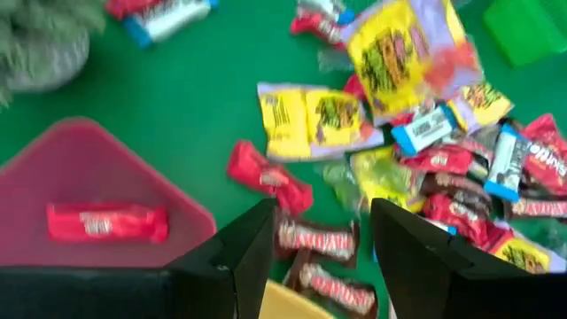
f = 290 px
To slide the yellow packet near (481, 105) toward the centre of the photo, which side of it should you push on, right or left? -> Right
In this photo, which way should my eyes move to go from the yellow packet near (481, 105) to the candy near (81, 222), left or right? -> Left
If something were placed exactly halfway between the candy near (81, 222) and the red sweet near (264, 176), would it appear to the left of the candy near (81, 222)? -> No
Turned upside down by a half turn, would the image show the pink basket near (75, 167) in its left half? -> No
